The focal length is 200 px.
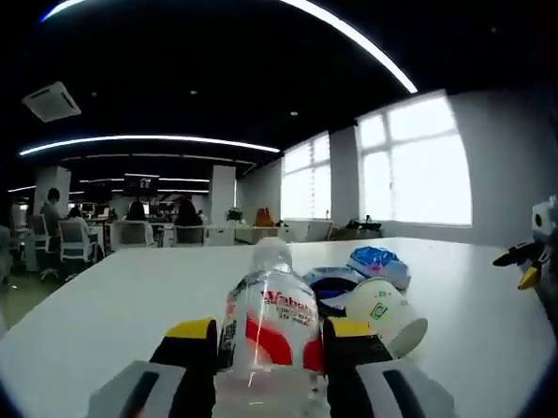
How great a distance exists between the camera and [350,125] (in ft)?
11.07

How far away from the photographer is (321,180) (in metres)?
4.14

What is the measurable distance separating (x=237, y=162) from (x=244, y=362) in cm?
574.8

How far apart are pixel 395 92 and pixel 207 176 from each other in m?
5.07

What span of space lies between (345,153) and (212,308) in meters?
3.68

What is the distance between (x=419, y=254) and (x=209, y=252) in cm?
89.8

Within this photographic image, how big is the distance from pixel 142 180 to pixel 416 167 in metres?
4.59

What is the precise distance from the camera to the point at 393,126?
2.59m

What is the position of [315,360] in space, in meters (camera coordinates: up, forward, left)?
(-0.064, 0.067, -0.016)

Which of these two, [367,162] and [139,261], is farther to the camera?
[367,162]

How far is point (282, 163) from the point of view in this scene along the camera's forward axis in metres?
5.45

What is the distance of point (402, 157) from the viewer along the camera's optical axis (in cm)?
247.9

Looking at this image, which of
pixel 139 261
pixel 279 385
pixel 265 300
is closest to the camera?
pixel 279 385

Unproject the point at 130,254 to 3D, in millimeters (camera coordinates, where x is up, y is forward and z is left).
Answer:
(-165, 615, 587)

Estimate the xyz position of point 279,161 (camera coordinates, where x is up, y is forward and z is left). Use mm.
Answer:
(1351, 5552, -15)

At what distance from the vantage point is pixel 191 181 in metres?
5.21

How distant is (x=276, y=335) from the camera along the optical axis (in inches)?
2.78

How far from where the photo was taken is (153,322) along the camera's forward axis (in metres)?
0.19

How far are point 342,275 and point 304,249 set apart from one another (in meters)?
0.55

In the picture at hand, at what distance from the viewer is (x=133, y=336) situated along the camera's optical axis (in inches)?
5.80

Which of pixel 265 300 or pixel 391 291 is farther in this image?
pixel 391 291

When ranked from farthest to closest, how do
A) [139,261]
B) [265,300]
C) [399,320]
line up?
[139,261]
[399,320]
[265,300]
